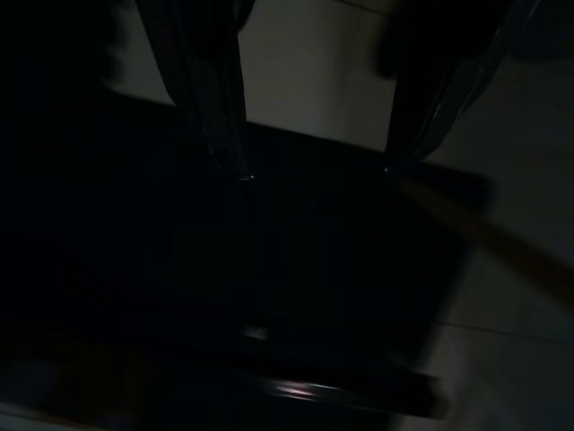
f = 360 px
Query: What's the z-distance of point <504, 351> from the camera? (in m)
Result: It's about 0.87 m away.
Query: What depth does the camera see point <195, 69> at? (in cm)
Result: Around 7 cm.
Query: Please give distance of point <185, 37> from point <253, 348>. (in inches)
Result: It comes to 32 in.
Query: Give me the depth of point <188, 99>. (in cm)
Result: I'd say 7 cm.
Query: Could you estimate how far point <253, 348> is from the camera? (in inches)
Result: I'd say 31 in.
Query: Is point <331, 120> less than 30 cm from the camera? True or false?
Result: false
